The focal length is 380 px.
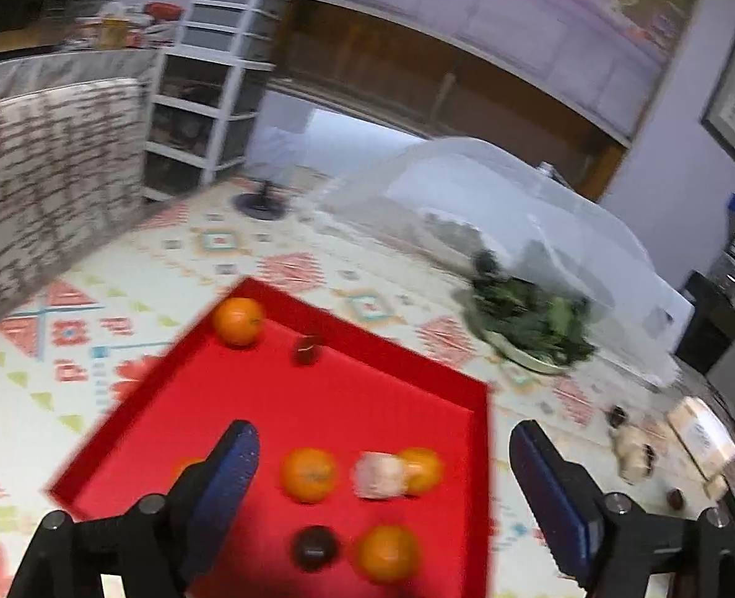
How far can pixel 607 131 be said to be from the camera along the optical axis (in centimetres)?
118.1

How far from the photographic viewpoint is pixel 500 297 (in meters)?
0.446

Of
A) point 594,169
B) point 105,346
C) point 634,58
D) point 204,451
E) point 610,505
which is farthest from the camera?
point 594,169

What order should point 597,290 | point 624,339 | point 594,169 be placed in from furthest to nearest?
point 594,169, point 597,290, point 624,339

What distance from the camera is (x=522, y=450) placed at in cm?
9.4

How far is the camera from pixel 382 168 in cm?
53.0

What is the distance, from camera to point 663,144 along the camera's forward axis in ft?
3.719

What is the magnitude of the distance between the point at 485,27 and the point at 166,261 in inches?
54.53

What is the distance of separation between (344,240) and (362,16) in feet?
4.415

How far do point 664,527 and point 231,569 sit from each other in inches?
7.54

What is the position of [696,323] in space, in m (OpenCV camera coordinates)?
(1.449, 0.083, 1.210)

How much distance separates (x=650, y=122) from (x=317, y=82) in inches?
55.35

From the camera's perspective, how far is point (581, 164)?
1380 millimetres

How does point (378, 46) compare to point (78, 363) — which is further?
point (378, 46)

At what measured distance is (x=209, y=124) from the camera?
121.8cm

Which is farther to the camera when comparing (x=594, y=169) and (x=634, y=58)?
(x=594, y=169)

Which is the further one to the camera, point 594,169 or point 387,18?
point 594,169

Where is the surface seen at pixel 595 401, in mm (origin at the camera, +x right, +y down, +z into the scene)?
(298, 131, 421)

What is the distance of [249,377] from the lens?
0.265 m

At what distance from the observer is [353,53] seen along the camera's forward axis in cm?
136.6

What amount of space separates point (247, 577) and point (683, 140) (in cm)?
187.9

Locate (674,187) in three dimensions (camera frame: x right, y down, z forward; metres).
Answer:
(1.317, -0.513, 1.204)

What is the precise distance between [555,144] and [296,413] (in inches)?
61.57
